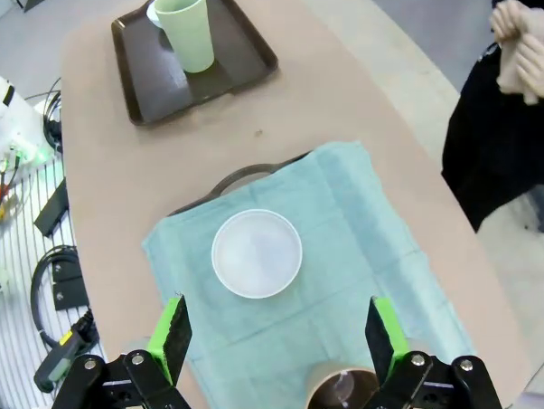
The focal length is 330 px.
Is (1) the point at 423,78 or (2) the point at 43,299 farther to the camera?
(1) the point at 423,78

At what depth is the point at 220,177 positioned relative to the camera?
50.3 cm

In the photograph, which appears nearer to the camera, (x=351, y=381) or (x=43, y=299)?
(x=351, y=381)

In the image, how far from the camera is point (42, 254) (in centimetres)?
62.3

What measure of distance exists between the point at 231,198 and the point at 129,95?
0.304m

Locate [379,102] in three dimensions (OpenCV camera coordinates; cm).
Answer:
(19.1, -18.1, 54.1)

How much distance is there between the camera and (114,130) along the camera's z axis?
0.552 meters

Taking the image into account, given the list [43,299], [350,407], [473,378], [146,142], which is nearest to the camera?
[473,378]

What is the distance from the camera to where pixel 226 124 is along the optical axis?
53.8 cm

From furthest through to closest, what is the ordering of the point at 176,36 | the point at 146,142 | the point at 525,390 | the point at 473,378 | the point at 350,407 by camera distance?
the point at 525,390
the point at 146,142
the point at 176,36
the point at 350,407
the point at 473,378

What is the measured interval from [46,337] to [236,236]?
20.73 inches

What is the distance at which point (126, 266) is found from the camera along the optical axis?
18.13 inches

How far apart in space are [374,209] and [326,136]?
153 mm

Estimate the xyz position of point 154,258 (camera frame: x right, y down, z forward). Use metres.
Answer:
(-0.171, 0.078, 0.454)

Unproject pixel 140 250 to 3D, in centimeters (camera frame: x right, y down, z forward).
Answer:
(-20.0, 6.9, 46.9)

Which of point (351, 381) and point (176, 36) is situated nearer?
point (351, 381)

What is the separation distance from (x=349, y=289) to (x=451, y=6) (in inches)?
96.17

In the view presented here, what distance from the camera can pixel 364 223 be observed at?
1.442ft

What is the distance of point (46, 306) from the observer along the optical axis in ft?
1.905

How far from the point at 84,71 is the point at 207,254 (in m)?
0.540

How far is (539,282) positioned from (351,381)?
4.905 ft

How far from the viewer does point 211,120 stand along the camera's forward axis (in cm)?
54.3

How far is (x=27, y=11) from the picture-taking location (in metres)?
2.313
